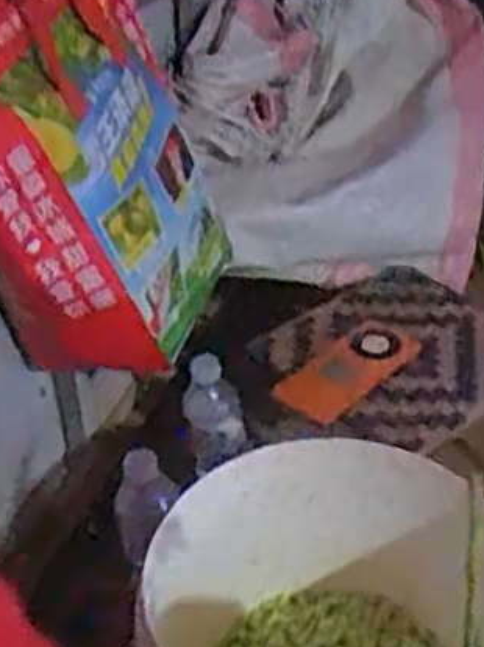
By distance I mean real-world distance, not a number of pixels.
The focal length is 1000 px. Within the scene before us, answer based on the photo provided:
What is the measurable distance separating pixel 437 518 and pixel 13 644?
46.1 cm

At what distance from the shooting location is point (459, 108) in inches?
45.07

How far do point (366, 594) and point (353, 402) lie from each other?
20.6 centimetres

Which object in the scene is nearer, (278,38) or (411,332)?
(411,332)

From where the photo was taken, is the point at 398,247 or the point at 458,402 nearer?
the point at 458,402

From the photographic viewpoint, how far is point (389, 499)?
2.600 ft

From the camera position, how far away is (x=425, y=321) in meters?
1.01

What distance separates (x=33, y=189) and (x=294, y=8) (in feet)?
1.77

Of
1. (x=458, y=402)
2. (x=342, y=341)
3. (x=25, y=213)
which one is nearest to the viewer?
(x=25, y=213)

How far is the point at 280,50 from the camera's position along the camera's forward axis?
1.10m

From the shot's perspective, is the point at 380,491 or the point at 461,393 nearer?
the point at 380,491

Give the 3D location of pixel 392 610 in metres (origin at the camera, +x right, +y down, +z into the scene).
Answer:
(0.126, 0.240, 0.833)

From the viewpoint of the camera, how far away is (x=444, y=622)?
812mm

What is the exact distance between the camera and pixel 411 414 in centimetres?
91.3

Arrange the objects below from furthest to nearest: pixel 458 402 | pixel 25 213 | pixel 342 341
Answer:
1. pixel 342 341
2. pixel 458 402
3. pixel 25 213

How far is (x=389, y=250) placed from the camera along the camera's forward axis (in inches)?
42.69

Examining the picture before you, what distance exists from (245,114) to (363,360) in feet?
1.00

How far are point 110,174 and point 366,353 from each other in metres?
0.34

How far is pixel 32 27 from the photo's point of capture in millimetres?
786

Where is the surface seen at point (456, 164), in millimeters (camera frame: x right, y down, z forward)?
(240, -177, 1117)

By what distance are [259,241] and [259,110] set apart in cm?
16.2

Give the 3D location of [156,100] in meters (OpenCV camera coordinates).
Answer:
(-0.076, -0.198, 0.895)

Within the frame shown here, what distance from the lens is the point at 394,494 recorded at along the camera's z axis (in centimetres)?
78.6
